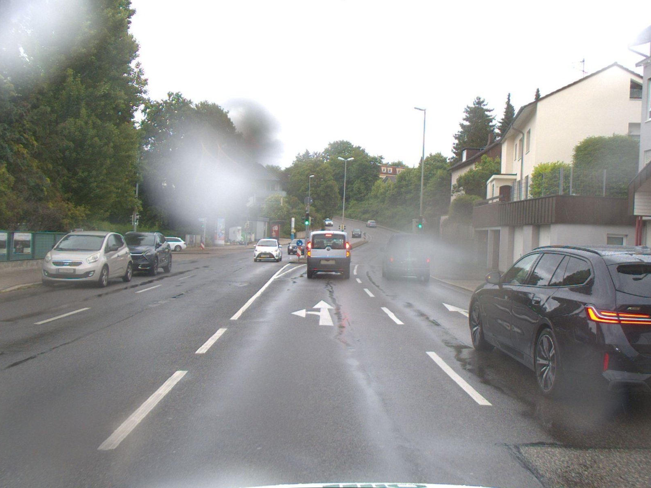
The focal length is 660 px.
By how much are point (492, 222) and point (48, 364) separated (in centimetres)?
3224

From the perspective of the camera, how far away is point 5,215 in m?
22.0

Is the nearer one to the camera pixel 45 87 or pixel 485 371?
pixel 485 371

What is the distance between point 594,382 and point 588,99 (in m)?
35.4

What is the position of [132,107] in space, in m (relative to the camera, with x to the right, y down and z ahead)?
(-9.40, -6.35, 32.23)

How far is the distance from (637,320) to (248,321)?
8170 mm

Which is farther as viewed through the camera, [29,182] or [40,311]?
[29,182]

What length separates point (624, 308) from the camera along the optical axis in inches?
213

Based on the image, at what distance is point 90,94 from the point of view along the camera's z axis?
3068 cm

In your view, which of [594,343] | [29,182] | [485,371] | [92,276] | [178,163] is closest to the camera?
[594,343]

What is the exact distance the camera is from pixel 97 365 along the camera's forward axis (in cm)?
796

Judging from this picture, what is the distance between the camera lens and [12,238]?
22652 mm

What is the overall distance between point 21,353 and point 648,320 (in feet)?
24.3

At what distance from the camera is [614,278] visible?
5.43m

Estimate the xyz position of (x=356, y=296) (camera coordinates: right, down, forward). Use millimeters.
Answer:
(856, 1380, 18199)

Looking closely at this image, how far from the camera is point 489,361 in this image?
865 centimetres

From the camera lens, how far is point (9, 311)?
1333cm

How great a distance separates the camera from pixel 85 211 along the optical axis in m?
28.7

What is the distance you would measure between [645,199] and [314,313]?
1379 centimetres

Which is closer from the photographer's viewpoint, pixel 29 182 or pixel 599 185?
pixel 29 182

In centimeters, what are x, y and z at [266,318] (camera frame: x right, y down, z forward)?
(-114, 138, 1274)

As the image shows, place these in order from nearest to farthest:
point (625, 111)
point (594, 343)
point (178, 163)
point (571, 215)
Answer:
point (594, 343)
point (571, 215)
point (625, 111)
point (178, 163)

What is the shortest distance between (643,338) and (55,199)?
2693 centimetres
